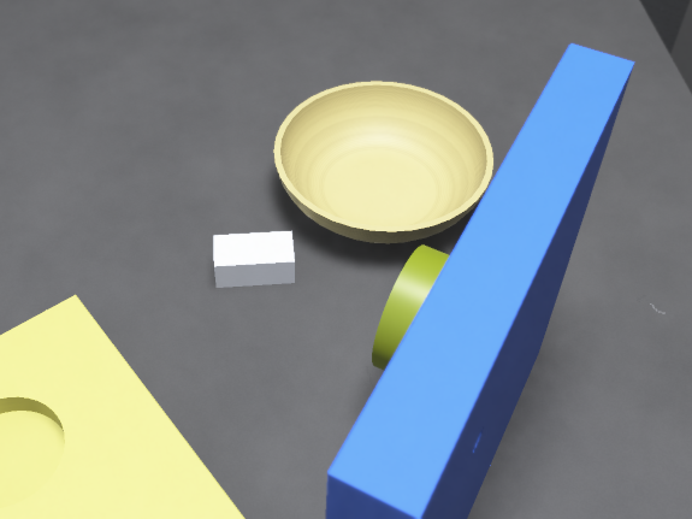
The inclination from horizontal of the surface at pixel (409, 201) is 0 deg.
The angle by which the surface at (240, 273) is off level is 90 deg.
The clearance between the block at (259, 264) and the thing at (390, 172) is 0.4 in.
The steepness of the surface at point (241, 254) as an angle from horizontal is 0 deg.
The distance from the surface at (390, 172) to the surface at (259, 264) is 3.7 in.
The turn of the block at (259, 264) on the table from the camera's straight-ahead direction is 81 deg.
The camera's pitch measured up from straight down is 40 deg.
